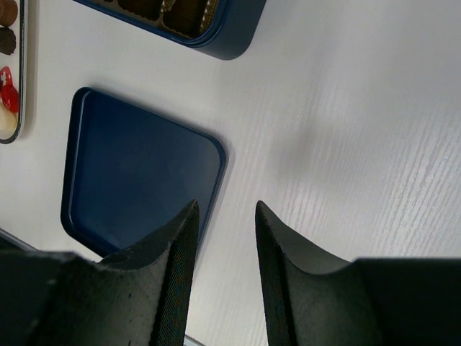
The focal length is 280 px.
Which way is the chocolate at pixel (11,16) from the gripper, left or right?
left
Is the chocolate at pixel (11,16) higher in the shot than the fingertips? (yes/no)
yes
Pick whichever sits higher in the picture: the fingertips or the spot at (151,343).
the fingertips
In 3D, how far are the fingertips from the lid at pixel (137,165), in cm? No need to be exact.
17 centimeters
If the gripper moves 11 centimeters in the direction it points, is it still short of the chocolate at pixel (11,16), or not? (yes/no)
yes
